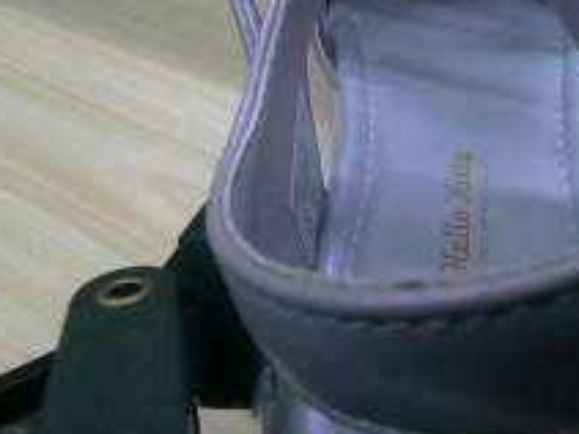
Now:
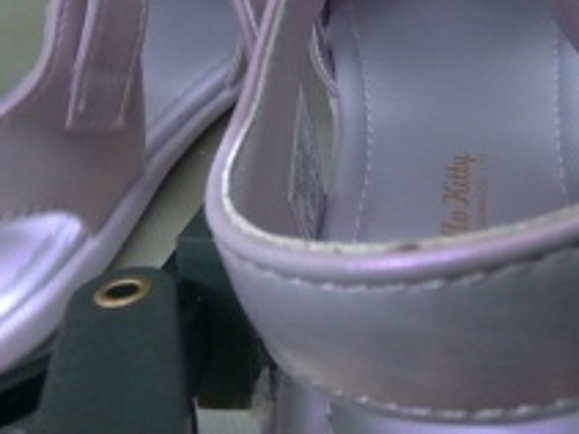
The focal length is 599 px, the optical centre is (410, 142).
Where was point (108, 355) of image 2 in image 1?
on the gripper
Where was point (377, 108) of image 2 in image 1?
moved
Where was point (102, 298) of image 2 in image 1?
on the gripper
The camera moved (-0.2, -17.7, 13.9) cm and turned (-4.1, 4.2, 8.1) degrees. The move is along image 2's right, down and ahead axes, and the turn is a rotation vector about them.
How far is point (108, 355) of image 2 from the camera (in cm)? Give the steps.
Match in image 1: it moves with the camera, so can't triangulate
Depth ≈ 5.9 cm
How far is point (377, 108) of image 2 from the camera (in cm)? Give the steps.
Match in image 1: it moved, so can't triangulate
Depth ≈ 13.2 cm
